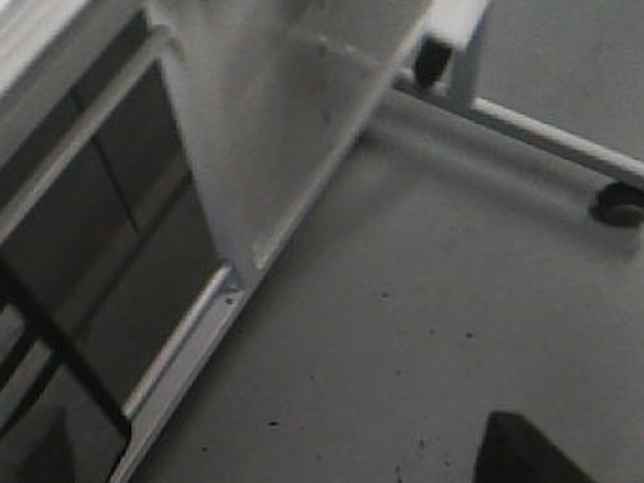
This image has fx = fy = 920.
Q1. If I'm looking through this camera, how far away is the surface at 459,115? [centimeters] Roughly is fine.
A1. Maybe 120 centimeters.

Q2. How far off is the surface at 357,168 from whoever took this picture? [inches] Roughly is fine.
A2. Depth: 48 inches.

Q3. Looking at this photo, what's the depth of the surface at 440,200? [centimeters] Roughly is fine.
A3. The depth is 120 centimeters.

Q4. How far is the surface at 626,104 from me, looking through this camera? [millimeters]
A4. About 1258 millimeters.

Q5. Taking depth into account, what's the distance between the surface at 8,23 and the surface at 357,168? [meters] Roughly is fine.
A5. About 0.94 meters apart.

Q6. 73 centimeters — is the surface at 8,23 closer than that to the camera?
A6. yes

